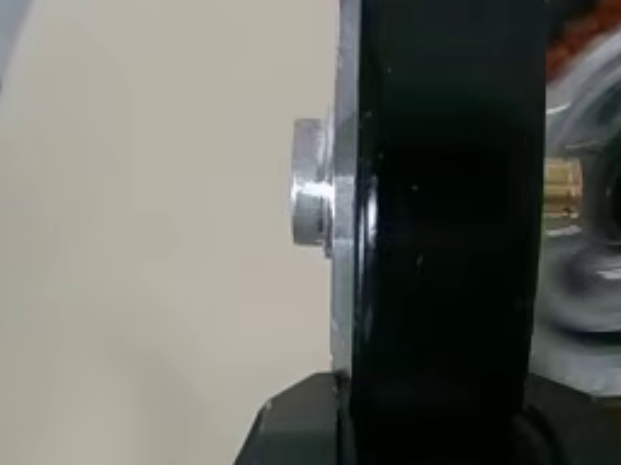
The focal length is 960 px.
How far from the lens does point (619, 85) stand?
0.478 ft

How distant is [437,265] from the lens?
7.5 centimetres

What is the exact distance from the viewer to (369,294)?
76 mm

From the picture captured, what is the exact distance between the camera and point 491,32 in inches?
3.07

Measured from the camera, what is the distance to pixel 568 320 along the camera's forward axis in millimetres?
138

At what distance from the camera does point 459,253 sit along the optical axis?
75 millimetres

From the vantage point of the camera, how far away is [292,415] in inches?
3.13

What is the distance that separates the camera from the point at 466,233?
0.247 ft

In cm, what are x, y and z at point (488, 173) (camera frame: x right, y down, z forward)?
(1.4, -0.5, 7.5)

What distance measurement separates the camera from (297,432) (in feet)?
0.248
